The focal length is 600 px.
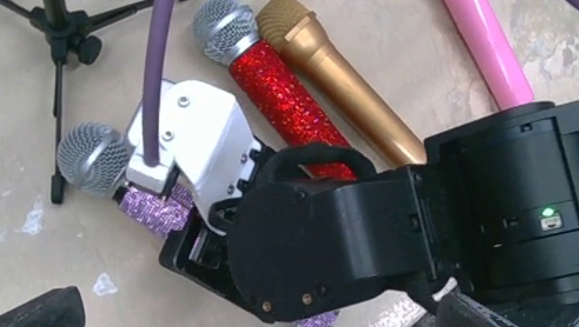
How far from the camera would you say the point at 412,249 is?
0.23m

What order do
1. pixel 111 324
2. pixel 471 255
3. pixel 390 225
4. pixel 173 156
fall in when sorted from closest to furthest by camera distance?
pixel 390 225 → pixel 471 255 → pixel 173 156 → pixel 111 324

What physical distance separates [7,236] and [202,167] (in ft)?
0.72

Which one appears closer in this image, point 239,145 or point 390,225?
point 390,225

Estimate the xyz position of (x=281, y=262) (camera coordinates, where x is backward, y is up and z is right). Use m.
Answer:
(-0.231, -0.039, -0.003)

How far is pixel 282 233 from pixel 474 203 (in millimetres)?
83

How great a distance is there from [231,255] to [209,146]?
2.65 inches

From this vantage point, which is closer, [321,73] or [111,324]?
[111,324]

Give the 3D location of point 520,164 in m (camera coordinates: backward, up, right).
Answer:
(-0.234, -0.001, 0.090)

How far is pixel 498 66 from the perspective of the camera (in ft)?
1.80

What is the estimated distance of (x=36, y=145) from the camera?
448mm

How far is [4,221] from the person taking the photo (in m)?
0.43

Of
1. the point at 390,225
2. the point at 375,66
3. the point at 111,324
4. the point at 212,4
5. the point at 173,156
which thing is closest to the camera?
the point at 390,225

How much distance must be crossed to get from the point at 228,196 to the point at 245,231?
3.16 inches

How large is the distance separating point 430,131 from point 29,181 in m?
0.34

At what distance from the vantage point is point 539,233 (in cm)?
23.0

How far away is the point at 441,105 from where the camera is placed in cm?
55.7

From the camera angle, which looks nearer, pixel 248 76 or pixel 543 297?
pixel 543 297

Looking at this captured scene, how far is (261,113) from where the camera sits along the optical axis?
0.51 m

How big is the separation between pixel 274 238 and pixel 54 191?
0.26 m

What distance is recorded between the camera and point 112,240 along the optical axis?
0.45m

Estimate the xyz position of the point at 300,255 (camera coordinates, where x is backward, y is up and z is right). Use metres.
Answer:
(-0.226, -0.035, 0.004)

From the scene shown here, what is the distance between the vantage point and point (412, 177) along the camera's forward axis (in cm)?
24.7
